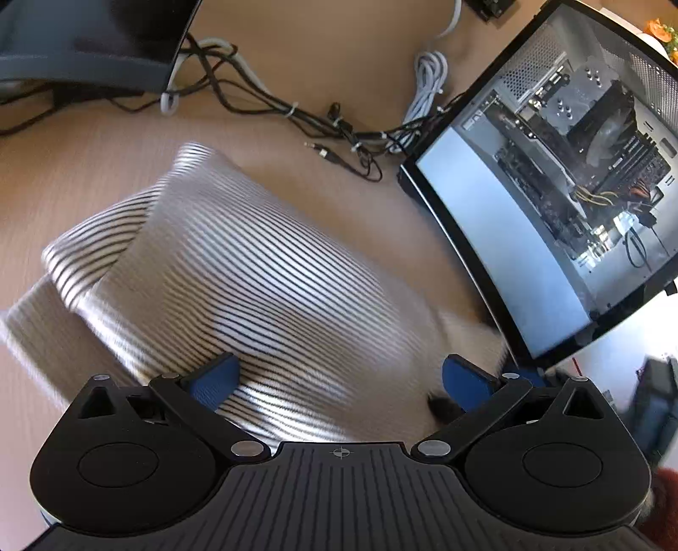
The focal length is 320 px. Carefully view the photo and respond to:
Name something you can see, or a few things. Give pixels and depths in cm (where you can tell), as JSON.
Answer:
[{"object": "dark monitor", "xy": [85, 38]}, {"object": "open computer case", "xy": [571, 178], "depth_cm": 27.4}, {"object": "wooden desk", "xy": [339, 63], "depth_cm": 35.7}]

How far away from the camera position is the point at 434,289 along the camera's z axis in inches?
13.41

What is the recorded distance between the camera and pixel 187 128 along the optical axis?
0.873ft

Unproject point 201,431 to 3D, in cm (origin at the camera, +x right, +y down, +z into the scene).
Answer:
(-3.3, 3.6, 6.4)

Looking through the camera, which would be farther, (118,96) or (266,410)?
(118,96)

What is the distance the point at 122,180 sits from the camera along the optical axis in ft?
0.626

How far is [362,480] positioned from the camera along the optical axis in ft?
0.170

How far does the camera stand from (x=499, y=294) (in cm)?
34.6

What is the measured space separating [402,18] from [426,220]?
0.293 metres

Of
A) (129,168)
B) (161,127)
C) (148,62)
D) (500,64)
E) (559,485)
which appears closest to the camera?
(559,485)

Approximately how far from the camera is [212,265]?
14.9 centimetres

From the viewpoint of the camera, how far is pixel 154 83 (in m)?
0.128

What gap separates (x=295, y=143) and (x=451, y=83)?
0.907 feet

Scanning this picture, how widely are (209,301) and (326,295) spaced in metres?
0.057

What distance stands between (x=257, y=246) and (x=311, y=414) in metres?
0.089

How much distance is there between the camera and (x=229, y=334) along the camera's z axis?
136 mm

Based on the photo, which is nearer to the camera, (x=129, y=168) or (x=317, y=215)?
(x=129, y=168)

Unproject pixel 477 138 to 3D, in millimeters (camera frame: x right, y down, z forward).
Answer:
(185, -189, 370)
